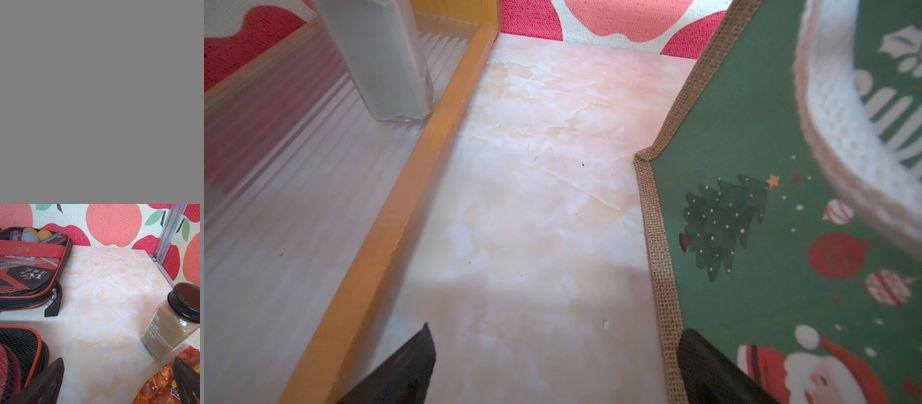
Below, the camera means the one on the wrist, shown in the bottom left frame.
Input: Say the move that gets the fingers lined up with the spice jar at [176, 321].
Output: Right: 6.1cm, up: 1.8cm
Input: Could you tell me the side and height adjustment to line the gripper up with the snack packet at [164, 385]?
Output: Right: 5.8cm, down: 5.9cm
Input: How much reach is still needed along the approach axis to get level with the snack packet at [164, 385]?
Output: 1.7cm
